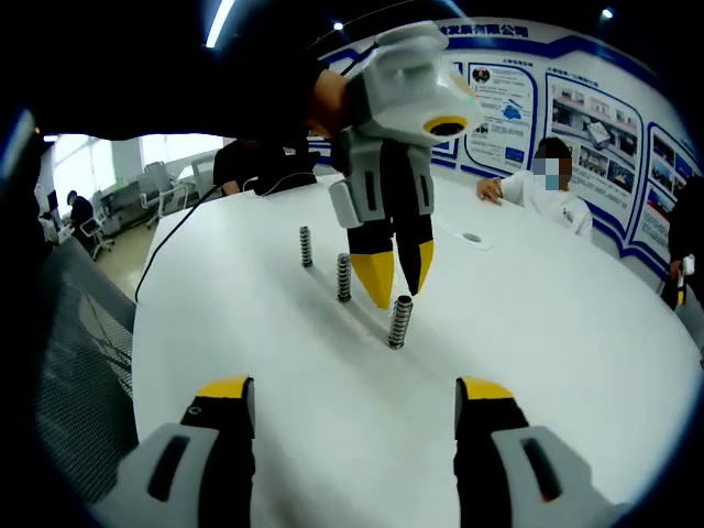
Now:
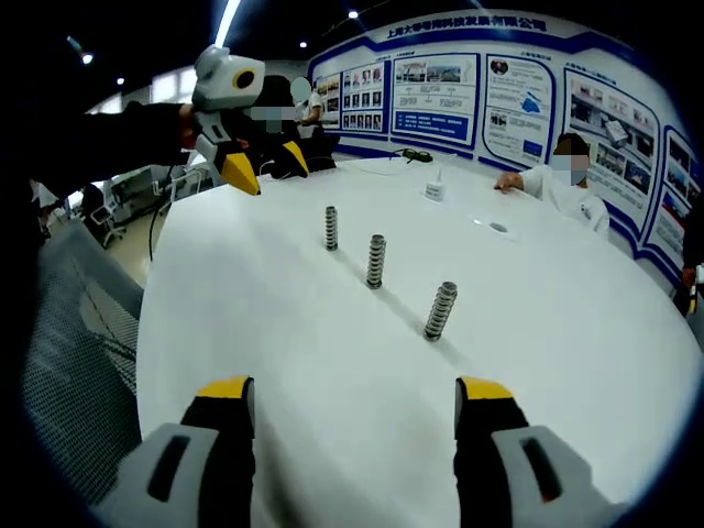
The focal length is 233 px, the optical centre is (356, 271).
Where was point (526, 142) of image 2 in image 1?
[508, 149]
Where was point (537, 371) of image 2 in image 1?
[501, 376]
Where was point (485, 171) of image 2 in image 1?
[467, 179]
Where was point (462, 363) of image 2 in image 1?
[423, 369]
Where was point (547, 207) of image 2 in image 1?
[527, 213]
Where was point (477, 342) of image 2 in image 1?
[440, 350]
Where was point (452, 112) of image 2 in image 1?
hidden
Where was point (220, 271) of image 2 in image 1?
[205, 286]
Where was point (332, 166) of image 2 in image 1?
[313, 181]
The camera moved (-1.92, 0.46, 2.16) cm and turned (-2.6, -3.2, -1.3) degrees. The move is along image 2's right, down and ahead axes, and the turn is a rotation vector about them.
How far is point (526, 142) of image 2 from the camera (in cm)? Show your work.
Match in image 1: (508, 149)
Lens distortion: too large to triangulate
Estimated depth ≈ 131.9 cm
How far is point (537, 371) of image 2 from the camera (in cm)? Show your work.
Match in image 1: (501, 376)
Lens distortion: too large to triangulate
Estimated depth ≈ 15.1 cm
